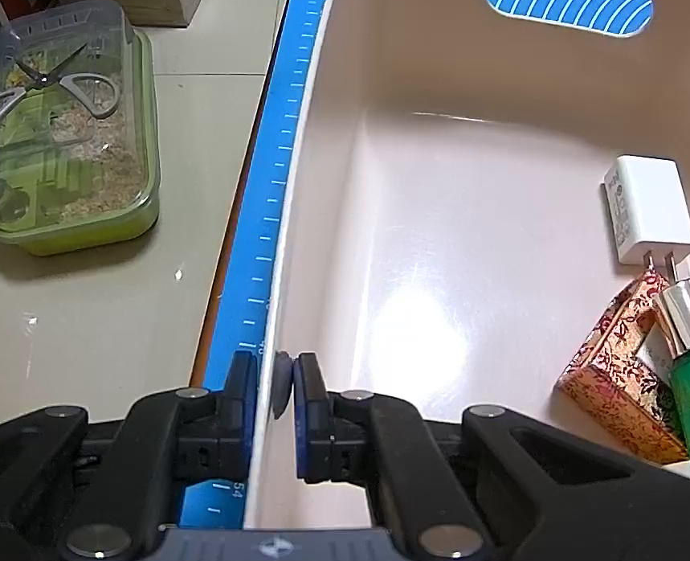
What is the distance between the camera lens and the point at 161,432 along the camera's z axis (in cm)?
8.4

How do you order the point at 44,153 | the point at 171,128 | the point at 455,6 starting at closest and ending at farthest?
the point at 455,6, the point at 44,153, the point at 171,128

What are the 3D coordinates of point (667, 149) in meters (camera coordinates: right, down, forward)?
(0.167, -0.063, 0.272)

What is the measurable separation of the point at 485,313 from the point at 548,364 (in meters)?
0.03

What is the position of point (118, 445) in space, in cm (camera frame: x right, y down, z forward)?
(-3.2, 2.4, 7.9)

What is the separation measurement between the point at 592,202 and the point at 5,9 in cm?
93.1

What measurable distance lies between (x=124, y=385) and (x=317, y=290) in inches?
21.53

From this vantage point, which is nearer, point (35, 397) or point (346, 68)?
point (346, 68)

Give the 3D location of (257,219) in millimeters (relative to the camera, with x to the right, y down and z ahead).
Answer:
(-37, -26, 251)

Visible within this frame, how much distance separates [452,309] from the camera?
24.6 centimetres

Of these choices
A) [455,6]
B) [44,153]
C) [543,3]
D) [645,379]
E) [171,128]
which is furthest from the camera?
[171,128]

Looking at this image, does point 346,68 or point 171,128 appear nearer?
point 346,68

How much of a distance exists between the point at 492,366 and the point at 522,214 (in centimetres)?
7.3

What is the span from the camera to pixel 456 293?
9.78 inches

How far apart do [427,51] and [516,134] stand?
2.45 inches

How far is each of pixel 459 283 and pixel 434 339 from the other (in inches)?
1.08

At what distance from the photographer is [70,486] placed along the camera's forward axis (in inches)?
3.00

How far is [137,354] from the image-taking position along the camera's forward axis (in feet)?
2.26

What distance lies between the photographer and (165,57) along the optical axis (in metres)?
0.88

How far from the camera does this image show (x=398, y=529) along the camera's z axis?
6.6 centimetres

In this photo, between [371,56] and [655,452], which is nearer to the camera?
[655,452]

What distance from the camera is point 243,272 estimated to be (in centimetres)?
23.9

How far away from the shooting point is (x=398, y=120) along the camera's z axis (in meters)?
0.28
